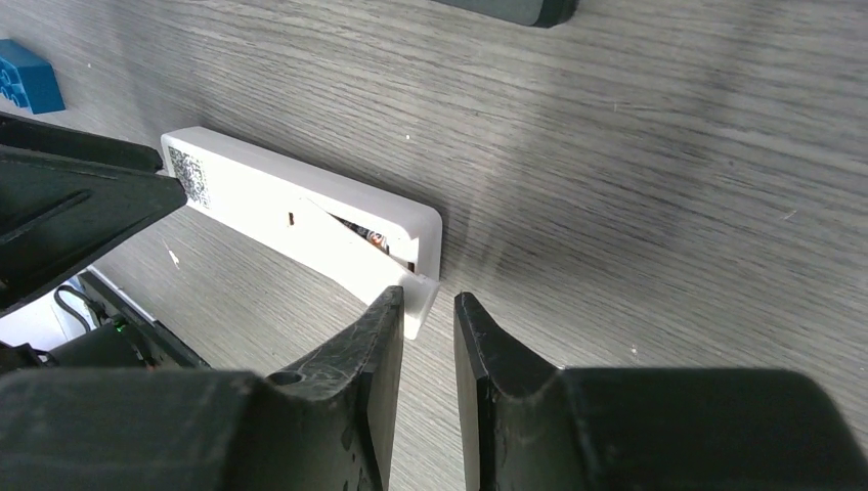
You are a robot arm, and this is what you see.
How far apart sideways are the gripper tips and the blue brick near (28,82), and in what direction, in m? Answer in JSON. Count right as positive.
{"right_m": -0.268}
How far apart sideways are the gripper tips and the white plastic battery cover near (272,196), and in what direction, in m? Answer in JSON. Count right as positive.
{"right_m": -0.061}
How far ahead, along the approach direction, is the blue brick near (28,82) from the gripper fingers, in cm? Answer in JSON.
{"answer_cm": 18.6}
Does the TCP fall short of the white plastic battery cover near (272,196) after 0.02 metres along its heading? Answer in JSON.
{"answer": true}
